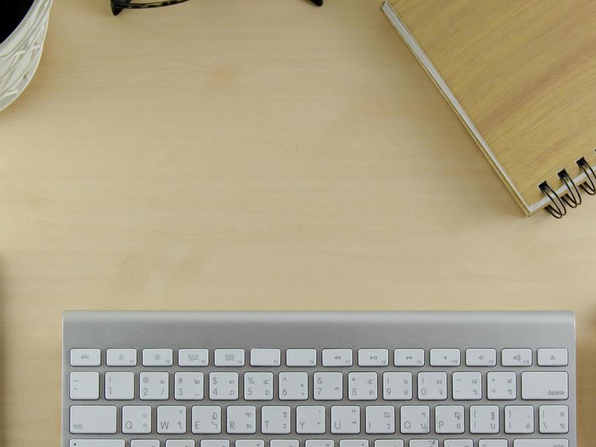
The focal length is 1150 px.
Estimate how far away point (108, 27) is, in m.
0.666
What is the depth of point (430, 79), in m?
0.668
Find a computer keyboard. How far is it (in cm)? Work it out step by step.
Position in the image: (320, 430)
Edges: (65, 430), (575, 433)
Size in the image = sqrt((575 - 65)^2 + (433 - 430)^2) = 510 px
Actual size ≈ 28.1 cm
Distance = focal length * actual size / size in the image = 1150 * 28.1 / 510 = 63.4 cm
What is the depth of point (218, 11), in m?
0.671
